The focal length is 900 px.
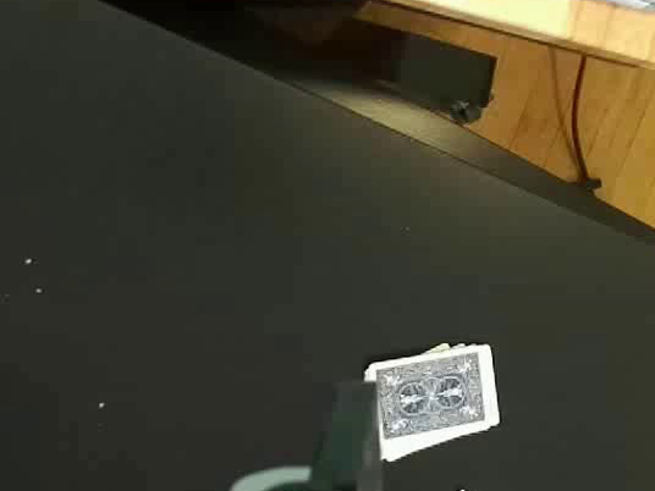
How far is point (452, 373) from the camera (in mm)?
664

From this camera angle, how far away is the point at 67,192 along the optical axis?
622 mm

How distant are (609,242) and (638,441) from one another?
0.545ft

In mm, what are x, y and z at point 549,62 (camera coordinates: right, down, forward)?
(367, -302, 1469)

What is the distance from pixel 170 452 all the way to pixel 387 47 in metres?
0.85

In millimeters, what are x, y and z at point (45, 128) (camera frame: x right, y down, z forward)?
(-178, -74, 617)

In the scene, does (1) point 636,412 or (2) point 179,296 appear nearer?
(2) point 179,296

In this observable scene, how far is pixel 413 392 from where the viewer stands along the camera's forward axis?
663 mm

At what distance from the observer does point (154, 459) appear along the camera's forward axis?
2.134 ft

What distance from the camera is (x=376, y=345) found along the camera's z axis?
2.152 feet

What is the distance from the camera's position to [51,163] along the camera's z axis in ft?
2.03

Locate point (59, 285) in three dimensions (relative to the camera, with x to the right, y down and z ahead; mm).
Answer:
(-176, 28, 629)

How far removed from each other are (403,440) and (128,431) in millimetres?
196

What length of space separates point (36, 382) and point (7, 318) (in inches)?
1.87

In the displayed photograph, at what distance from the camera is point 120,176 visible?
62.4cm

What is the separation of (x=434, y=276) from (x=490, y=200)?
0.227 feet

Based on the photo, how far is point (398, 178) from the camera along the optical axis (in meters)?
0.64

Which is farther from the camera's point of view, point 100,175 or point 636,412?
point 636,412

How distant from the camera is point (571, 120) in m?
1.47

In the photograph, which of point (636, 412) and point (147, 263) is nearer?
point (147, 263)

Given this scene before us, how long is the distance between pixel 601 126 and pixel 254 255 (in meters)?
1.00
